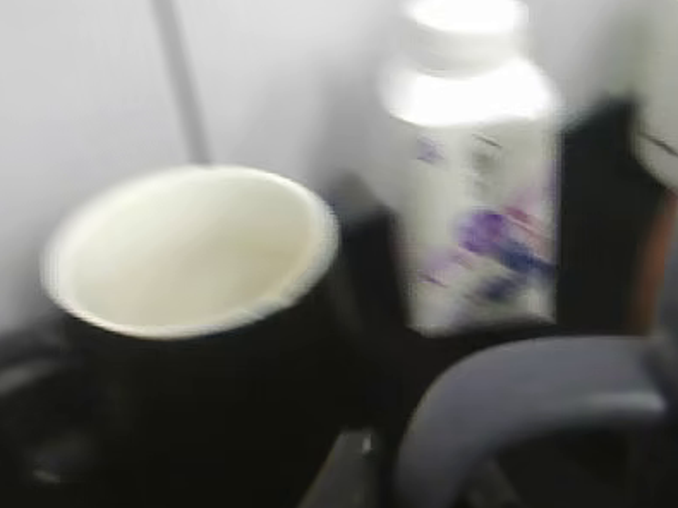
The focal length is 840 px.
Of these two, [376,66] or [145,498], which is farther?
[376,66]

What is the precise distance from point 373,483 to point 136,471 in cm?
16.8

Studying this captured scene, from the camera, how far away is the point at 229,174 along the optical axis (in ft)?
0.92

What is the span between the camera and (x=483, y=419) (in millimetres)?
92

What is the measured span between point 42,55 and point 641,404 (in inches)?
9.68

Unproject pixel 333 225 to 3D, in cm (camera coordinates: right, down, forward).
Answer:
(-0.2, -1.3, 39.6)

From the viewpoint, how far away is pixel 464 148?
0.950ft

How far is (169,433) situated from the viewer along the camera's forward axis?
24.0cm

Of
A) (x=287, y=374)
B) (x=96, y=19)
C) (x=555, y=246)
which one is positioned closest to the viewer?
(x=287, y=374)

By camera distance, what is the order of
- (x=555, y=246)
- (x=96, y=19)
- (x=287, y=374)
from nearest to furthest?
(x=287, y=374), (x=96, y=19), (x=555, y=246)

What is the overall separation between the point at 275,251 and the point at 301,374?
48 mm

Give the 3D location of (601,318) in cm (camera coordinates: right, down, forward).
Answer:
(10.5, 2.6, 33.1)

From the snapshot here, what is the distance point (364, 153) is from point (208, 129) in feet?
0.27

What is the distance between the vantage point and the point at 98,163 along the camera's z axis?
31.4 cm

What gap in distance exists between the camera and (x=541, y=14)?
420 mm

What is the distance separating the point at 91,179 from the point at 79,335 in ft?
0.32

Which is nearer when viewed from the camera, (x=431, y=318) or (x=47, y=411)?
(x=47, y=411)

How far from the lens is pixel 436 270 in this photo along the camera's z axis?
12.61 inches

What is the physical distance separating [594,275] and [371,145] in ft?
0.38

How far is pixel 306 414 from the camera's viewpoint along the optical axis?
0.834 feet

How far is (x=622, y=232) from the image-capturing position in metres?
0.37

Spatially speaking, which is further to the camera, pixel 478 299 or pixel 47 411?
pixel 478 299

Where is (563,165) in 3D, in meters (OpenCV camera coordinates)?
(0.114, -0.045, 0.423)
